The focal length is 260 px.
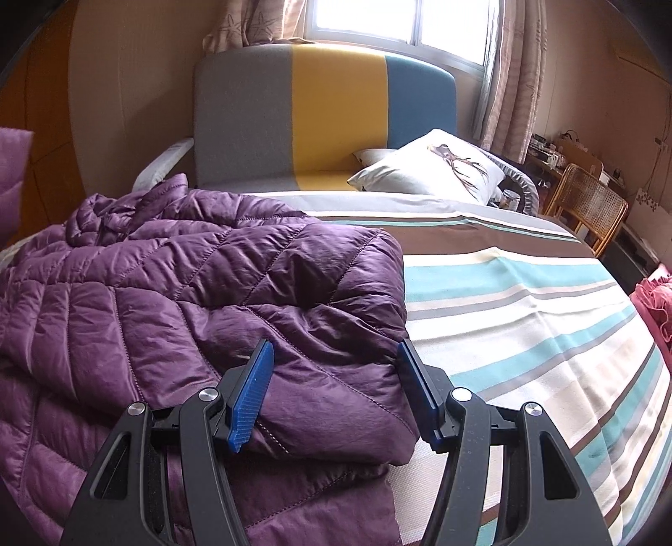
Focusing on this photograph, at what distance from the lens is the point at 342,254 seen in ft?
0.52

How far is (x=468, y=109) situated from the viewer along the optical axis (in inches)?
44.31

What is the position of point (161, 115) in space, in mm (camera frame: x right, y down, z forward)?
(-850, -804, 856)

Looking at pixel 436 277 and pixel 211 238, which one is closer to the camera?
pixel 211 238

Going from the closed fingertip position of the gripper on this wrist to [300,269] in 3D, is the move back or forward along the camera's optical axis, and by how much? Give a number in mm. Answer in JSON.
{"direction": "forward", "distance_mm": 24}

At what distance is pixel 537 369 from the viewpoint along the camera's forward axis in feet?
0.48

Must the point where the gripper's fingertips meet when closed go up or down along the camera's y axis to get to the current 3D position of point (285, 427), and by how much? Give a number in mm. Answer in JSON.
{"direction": "down", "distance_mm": 23}

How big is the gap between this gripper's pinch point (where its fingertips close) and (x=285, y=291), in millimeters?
47

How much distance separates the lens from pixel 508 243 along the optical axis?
0.27 metres

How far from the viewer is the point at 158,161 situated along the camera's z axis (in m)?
0.53

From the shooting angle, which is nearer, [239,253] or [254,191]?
[239,253]

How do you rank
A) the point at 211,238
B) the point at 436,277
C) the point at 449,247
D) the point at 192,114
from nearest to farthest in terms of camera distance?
the point at 211,238
the point at 436,277
the point at 449,247
the point at 192,114

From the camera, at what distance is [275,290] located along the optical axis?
0.15 meters

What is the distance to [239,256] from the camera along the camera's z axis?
16.2 cm

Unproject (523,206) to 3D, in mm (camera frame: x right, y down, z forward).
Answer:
(684, -268, 731)

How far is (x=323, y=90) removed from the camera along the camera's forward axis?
2.508 feet

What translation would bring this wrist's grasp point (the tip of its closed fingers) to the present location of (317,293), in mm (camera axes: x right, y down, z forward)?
(-11, -29, 17)

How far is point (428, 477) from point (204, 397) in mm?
115

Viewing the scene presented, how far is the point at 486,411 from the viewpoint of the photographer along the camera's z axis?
0.210 feet

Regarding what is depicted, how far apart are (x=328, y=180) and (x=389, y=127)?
36.6 centimetres

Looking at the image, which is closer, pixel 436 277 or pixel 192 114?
pixel 436 277

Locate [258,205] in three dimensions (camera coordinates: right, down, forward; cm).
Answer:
(-7.1, -6.9, 22.7)

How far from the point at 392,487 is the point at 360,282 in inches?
4.45

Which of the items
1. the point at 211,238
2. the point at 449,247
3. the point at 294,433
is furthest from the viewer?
the point at 449,247

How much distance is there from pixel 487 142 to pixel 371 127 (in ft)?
2.54

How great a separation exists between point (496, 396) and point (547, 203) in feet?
4.72

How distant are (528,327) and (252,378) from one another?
216 millimetres
